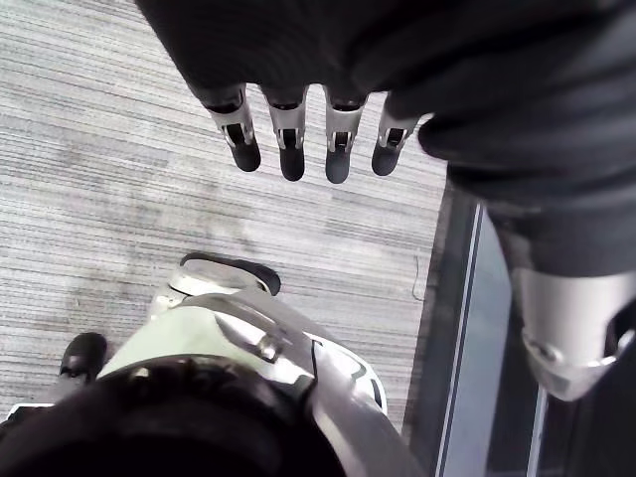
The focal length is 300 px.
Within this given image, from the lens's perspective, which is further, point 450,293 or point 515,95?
point 450,293

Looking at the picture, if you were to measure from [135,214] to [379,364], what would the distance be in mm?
557

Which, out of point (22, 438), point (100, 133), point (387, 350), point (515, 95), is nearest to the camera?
point (515, 95)

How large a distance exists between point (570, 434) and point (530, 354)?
30.02 inches

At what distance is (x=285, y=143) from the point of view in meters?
0.156

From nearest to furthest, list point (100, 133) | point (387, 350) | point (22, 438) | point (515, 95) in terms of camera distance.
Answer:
point (515, 95) → point (22, 438) → point (100, 133) → point (387, 350)

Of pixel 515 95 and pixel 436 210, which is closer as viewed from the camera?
pixel 515 95

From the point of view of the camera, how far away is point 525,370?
58.1cm

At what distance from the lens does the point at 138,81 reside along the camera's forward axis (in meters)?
0.519

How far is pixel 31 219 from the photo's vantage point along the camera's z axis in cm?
48.7

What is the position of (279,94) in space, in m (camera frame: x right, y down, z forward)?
(-0.017, -0.055, 0.109)

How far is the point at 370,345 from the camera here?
0.648 m

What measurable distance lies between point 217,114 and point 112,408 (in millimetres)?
115

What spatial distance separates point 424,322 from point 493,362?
151 millimetres

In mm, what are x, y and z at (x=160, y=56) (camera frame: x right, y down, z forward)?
(-291, -333, 526)

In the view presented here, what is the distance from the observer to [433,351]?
2.076 feet

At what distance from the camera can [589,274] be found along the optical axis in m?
0.070

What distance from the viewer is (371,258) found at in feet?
2.108

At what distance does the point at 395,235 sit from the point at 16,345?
0.699 meters

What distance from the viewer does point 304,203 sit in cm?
60.3

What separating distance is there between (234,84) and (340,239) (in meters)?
0.541

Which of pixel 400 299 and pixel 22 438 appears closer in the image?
pixel 22 438

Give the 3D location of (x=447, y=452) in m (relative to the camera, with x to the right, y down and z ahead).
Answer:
(0.214, 0.366, 0.541)
